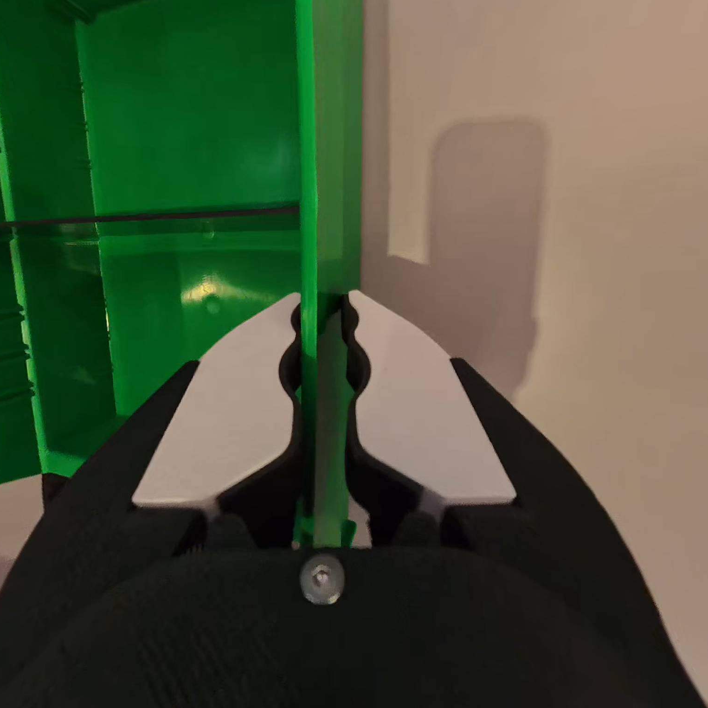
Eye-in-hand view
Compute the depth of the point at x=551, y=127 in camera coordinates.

6.2in.

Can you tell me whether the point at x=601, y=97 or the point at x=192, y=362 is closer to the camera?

The point at x=192, y=362.

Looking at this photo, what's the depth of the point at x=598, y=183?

6.3in.

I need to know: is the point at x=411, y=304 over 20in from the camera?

No.

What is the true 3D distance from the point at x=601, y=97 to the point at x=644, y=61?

0.7in.

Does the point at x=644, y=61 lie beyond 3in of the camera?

Yes.

